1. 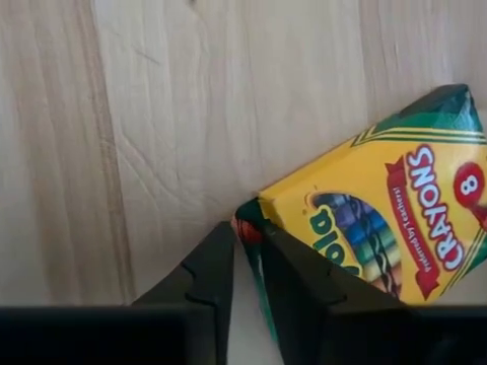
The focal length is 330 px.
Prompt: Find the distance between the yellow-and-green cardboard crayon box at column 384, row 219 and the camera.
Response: 112 millimeters.

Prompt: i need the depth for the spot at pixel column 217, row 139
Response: 100 millimeters.

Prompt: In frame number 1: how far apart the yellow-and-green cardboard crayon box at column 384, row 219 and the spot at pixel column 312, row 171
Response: 30 millimeters.

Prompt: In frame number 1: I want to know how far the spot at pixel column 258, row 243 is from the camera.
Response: 98 millimeters.

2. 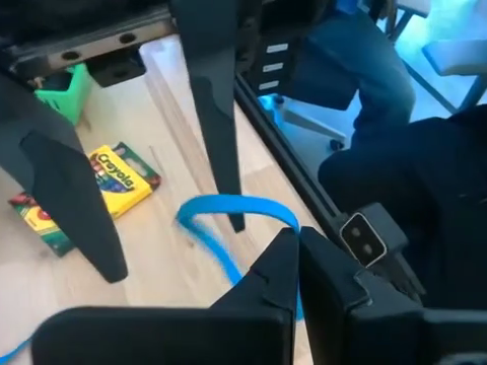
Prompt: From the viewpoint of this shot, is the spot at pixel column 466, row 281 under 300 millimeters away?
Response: No.

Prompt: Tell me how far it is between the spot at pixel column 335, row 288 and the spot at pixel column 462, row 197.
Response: 663 millimeters.

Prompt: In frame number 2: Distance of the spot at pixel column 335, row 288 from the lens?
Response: 65 millimeters.

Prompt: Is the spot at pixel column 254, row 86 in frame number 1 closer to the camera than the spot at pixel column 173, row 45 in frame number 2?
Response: Yes.

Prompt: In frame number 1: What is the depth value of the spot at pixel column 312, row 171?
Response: 105 millimeters.

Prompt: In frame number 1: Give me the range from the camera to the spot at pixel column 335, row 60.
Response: 116 millimeters.

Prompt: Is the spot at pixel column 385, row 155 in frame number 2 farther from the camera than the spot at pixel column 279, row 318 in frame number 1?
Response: Yes.

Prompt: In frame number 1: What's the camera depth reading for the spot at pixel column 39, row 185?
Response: 82 millimeters.

